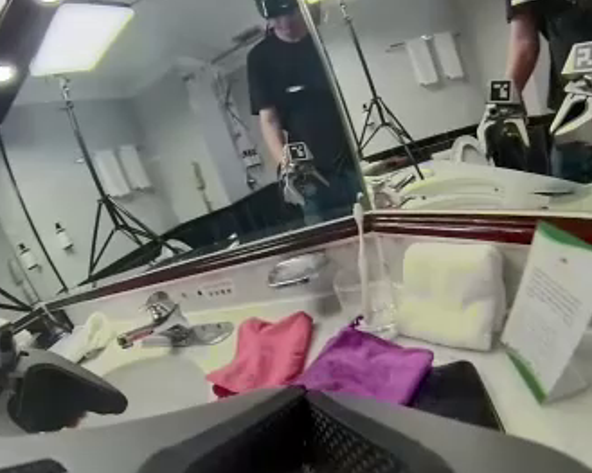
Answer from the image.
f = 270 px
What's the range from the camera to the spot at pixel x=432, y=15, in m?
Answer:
1.65
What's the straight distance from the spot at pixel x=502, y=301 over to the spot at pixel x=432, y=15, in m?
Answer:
2.43
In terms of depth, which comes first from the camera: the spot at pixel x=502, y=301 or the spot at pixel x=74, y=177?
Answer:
spot at pixel x=502, y=301
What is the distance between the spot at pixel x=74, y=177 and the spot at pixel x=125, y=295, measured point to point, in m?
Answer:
1.36
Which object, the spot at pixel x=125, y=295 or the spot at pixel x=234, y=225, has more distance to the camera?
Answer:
spot at pixel x=234, y=225
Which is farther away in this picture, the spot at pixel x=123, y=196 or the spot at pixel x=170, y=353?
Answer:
spot at pixel x=123, y=196
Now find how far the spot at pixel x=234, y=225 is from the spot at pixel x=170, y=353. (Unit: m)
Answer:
1.76
